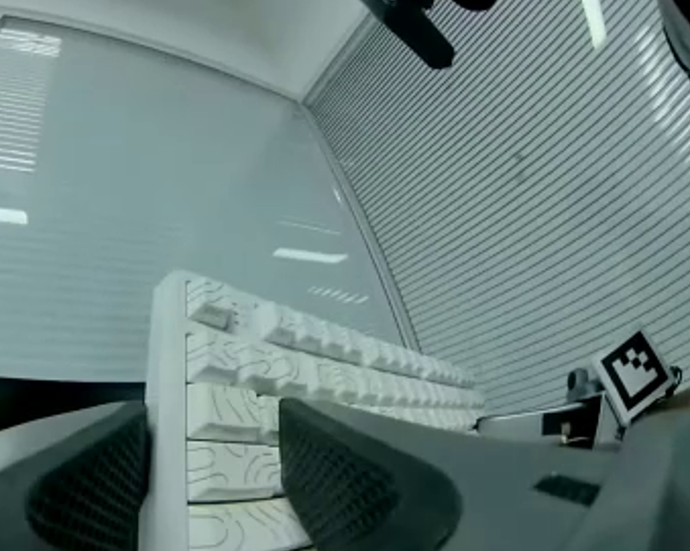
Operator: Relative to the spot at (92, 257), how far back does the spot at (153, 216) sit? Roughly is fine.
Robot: About 10 cm
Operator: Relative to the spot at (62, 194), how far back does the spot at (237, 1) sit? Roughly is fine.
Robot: About 34 cm
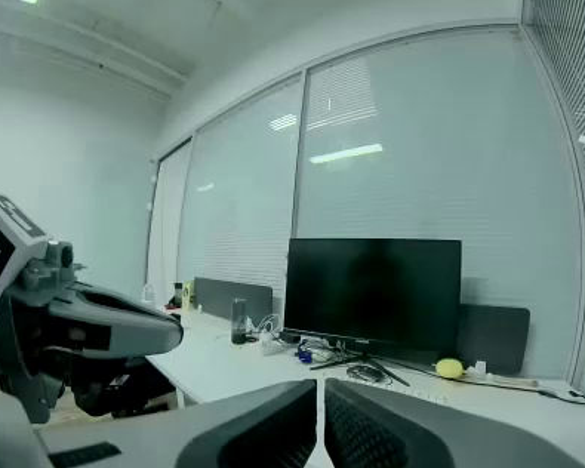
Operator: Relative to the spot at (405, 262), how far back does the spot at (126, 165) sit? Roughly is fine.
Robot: About 189 cm
